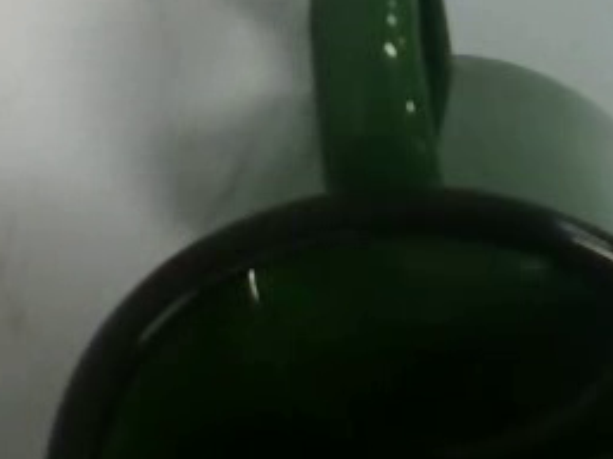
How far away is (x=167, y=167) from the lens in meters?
0.26

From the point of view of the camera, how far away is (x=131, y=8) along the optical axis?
24.7cm

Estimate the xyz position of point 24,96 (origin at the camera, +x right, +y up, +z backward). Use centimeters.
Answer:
(-4.8, 2.3, -25.5)

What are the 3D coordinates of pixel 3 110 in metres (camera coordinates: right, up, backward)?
(-0.052, 0.021, -0.256)

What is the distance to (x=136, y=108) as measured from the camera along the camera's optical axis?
0.25 meters

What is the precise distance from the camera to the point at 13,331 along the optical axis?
26.5 centimetres

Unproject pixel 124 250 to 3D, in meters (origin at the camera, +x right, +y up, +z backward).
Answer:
(-0.032, -0.004, -0.261)

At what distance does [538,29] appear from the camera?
243 mm

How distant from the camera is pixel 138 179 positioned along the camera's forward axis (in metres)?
0.26

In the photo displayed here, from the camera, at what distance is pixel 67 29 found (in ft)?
0.82

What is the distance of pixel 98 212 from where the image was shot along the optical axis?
0.26 m

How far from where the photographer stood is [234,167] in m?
0.25
